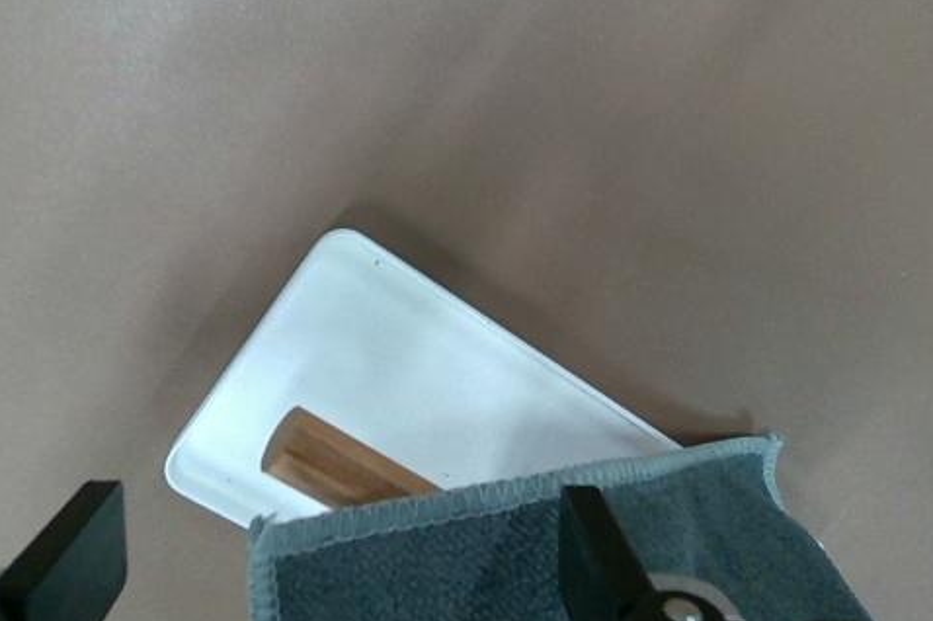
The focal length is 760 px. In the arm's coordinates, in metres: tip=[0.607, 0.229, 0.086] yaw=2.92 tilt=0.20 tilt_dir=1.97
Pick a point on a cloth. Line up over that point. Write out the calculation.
Cloth: pixel (418, 586)
Where the gripper would land: (345, 501)
Gap right in the picture ≈ 0.014 m
Gap up in the picture ≈ -0.006 m
Picture right, in the arm's axes = (cos(yaw), sin(yaw)) = (cos(2.92), sin(2.92)) = (-0.976, 0.220)
Picture up, in the arm's axes = (-sin(yaw), cos(yaw)) = (-0.220, -0.976)
Move = gap right · picture right + gap up · picture up = 0.014 · (-0.976, 0.220) + (-0.006) · (-0.220, -0.976) = (-0.012, 0.009) m
Goal = tip + move = (0.607, 0.229) + (-0.012, 0.009) = (0.595, 0.238) m
Length of the move = √((-0.012)² + 0.009²) = 0.015 m
Already lined up (within 0.02 m)? 0.015 < 0.02, so yes
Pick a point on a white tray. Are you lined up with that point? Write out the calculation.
White tray: pixel (362, 342)
Where the gripper would land: (345, 501)
Gap right in the picture ≈ 0.011 m
Gap up in the picture ≈ -0.005 m, ignoring height (the point only appears above the landing spot because of the viewpoint)
Picture right, in the arm's axes = (cos(yaw), sin(yaw)) = (cos(2.92), sin(2.92)) = (-0.976, 0.220)
Picture up, in the arm's axes = (-sin(yaw), cos(yaw)) = (-0.220, -0.976)
Move = gap right · picture right + gap up · picture up = 0.011 · (-0.976, 0.220) + (-0.005) · (-0.220, -0.976) = (-0.010, 0.007) m
Goal = tip + move = (0.607, 0.229) + (-0.010, 0.007) = (0.597, 0.236) m
Length of the move = √((-0.010)² + 0.007²) = 0.012 m
Lined up (within 0.02 m)? 0.012 < 0.02, so yes
